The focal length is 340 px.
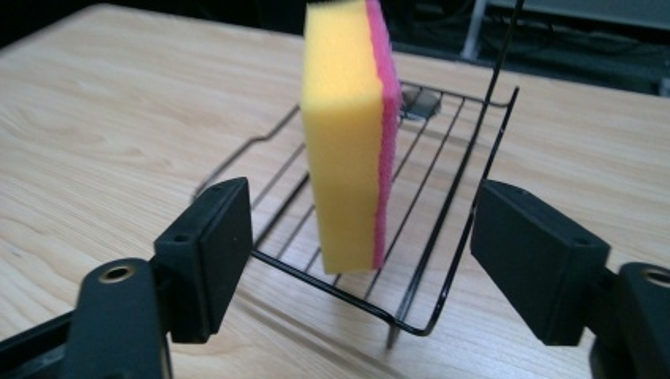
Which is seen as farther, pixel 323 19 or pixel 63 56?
pixel 63 56

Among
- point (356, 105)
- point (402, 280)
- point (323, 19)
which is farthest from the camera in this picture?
point (402, 280)

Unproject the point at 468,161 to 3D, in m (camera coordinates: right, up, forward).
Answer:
(0.107, 0.023, 0.272)

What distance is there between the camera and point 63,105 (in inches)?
14.64

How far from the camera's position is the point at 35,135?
0.340 meters

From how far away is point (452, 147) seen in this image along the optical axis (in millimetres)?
284

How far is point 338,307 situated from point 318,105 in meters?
0.140

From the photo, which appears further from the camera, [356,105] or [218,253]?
[356,105]

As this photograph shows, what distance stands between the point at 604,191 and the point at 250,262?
10.02 inches

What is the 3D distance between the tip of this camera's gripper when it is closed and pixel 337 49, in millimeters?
56

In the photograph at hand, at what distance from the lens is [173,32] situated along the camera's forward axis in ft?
1.542

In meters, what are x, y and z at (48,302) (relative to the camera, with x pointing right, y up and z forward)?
(-0.185, -0.073, 0.221)

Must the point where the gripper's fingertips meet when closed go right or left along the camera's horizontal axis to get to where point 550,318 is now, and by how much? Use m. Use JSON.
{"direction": "right", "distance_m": 0.038}

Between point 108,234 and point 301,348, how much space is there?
171 millimetres

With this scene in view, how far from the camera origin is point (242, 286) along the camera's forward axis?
218 mm

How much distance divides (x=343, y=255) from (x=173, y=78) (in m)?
0.335

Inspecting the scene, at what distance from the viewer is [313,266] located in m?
0.223

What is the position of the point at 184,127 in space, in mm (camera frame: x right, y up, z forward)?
(-144, 61, 330)

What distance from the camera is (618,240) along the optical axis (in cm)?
21.8

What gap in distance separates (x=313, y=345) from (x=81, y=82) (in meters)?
0.413

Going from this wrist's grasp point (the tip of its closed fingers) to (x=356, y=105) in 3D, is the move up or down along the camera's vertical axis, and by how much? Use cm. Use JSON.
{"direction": "up", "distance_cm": 3.3}

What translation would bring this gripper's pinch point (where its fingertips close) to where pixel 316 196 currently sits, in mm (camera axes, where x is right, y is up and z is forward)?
(-15, 6, 20)

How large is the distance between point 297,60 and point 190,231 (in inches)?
14.15

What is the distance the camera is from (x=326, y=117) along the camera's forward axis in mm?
103

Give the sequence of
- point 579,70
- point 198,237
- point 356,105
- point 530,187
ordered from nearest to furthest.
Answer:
point 198,237
point 356,105
point 530,187
point 579,70

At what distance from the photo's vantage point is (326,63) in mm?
111

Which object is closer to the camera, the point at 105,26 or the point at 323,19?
the point at 323,19
